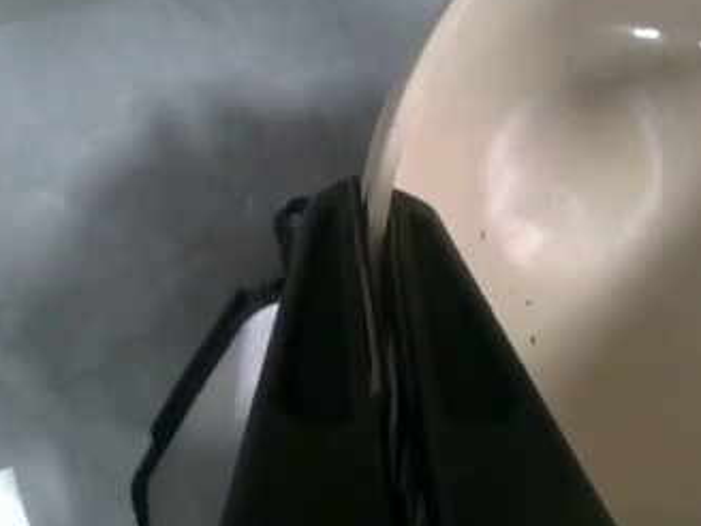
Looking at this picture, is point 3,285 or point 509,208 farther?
point 3,285

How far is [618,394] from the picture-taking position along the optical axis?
174mm

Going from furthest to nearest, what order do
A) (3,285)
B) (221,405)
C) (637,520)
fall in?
(3,285) > (221,405) > (637,520)

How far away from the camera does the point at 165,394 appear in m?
0.673

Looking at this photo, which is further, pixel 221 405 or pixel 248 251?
pixel 248 251

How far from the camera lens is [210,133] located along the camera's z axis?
623 mm

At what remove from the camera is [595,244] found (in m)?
0.177

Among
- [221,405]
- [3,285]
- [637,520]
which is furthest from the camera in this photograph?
[3,285]

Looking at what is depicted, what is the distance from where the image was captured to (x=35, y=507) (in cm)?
67.5

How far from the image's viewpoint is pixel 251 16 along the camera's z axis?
60.9 cm

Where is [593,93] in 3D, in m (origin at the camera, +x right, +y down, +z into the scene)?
(0.058, -0.041, 0.167)

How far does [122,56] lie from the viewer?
59.1cm

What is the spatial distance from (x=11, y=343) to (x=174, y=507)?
0.274 metres

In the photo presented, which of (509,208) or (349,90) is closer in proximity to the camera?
(509,208)

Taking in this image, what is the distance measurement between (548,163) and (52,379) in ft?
1.949

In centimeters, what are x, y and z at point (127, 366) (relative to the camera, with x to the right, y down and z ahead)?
(-21.4, 9.9, 65.8)

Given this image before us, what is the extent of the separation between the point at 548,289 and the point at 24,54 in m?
0.546

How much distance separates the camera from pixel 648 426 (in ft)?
0.560

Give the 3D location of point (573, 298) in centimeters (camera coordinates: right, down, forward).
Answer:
(5.5, 0.9, 17.7)

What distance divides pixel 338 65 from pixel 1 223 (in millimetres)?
335

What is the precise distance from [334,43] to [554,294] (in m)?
0.505

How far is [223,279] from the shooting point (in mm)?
655

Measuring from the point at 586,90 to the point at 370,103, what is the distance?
0.500m
